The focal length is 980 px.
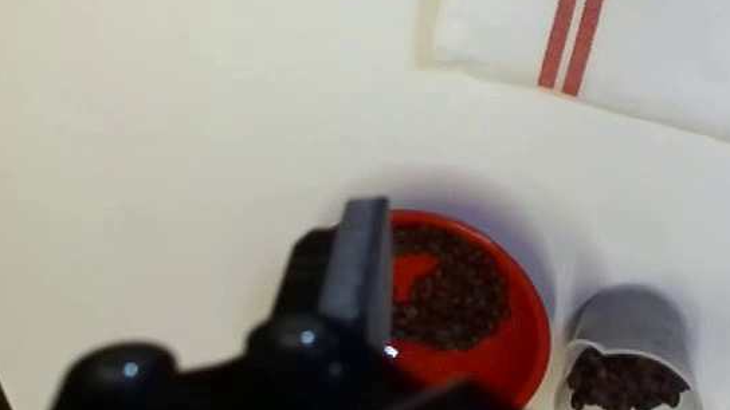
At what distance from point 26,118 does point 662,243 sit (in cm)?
43.7

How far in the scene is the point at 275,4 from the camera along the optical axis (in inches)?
23.76

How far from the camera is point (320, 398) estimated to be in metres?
0.11

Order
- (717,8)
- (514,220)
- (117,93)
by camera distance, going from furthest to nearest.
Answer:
(117,93) > (514,220) > (717,8)

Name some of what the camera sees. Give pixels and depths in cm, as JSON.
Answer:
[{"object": "cup", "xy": [636, 324], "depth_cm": 56.4}]

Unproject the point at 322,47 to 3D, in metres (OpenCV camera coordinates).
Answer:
(-0.026, -0.097, 0.605)

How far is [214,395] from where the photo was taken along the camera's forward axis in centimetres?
11.7

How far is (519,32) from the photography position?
555 millimetres

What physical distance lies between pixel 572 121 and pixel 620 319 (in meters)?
0.12

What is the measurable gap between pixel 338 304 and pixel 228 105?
1.739ft

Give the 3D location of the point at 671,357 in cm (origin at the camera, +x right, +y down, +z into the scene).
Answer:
(16.8, 8.4, 53.3)

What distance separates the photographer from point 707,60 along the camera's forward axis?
52.9 centimetres

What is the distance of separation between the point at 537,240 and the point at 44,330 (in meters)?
0.39

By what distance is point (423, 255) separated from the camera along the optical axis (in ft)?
2.09

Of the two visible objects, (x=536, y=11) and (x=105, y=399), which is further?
(x=536, y=11)

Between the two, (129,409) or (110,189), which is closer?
(129,409)

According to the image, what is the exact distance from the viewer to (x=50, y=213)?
733 mm

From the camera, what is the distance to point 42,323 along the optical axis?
30.68 inches
